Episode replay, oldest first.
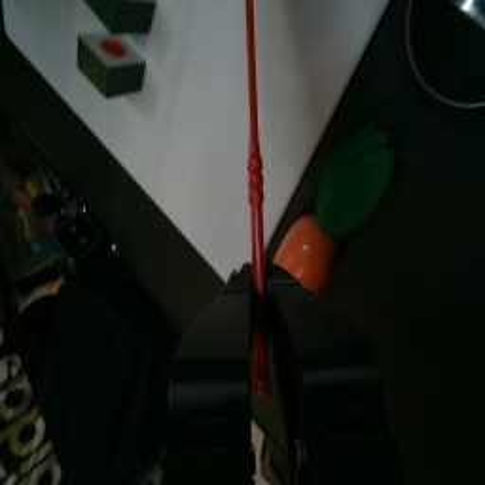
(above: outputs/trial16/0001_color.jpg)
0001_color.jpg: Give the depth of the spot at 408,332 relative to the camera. The camera is 0.197 meters from the spot at 408,332.
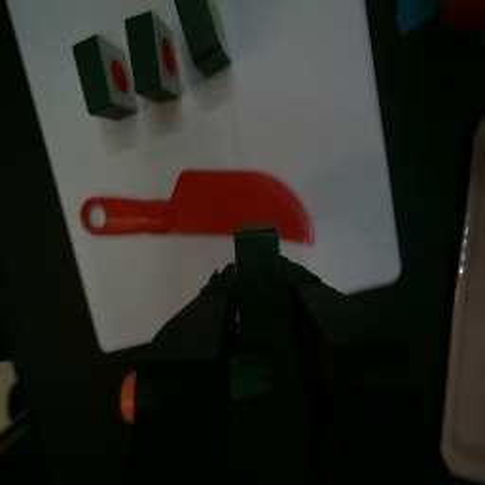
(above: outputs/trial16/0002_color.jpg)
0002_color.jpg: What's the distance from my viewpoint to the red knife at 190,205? Roughly 0.241 meters.
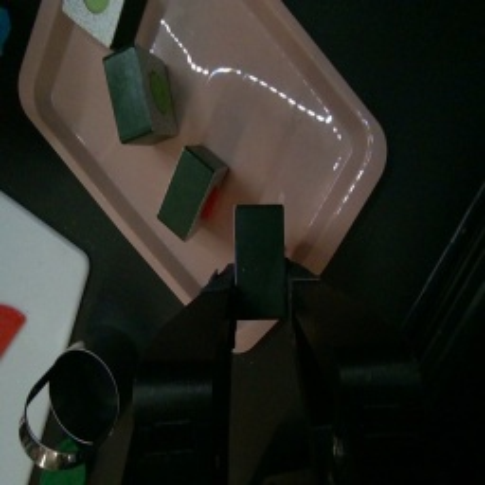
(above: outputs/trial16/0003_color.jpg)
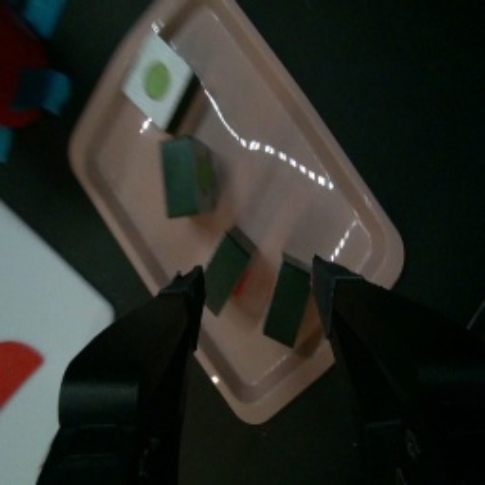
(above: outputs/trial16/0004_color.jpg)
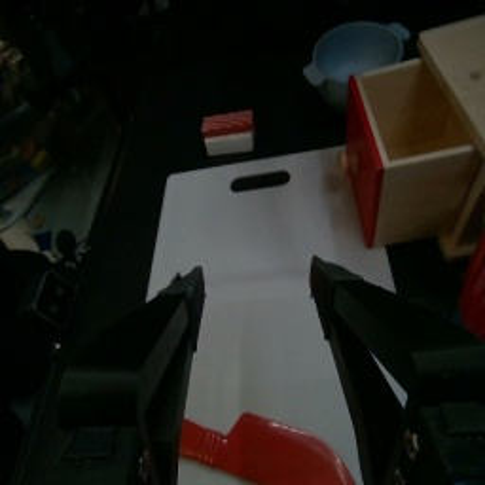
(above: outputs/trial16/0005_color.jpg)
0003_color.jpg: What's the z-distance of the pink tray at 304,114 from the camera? 0.184 meters or so.
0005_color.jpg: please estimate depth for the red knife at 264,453 Maybe 0.247 meters.
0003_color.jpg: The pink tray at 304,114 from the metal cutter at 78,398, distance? Straight line: 0.227 meters.
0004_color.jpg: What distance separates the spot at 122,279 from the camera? About 0.228 meters from the camera.
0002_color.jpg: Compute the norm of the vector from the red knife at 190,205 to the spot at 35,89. Somewhere around 0.152 meters.
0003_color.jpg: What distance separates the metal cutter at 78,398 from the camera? It's roughly 0.226 meters from the lens.
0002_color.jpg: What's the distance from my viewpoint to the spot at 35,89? 0.247 meters from the camera.
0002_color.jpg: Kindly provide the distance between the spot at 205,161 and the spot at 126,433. Somewhere around 0.213 meters.
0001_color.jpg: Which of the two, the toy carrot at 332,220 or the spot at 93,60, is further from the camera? The spot at 93,60, by depth.
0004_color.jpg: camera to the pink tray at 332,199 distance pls Estimated at 0.203 meters.
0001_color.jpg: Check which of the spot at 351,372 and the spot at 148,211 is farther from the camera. Probably the spot at 148,211.
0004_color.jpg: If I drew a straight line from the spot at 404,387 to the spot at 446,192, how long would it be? About 0.157 meters apart.
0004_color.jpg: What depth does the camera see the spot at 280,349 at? 0.214 meters or so.
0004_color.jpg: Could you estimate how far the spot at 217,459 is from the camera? Approximately 0.225 meters.
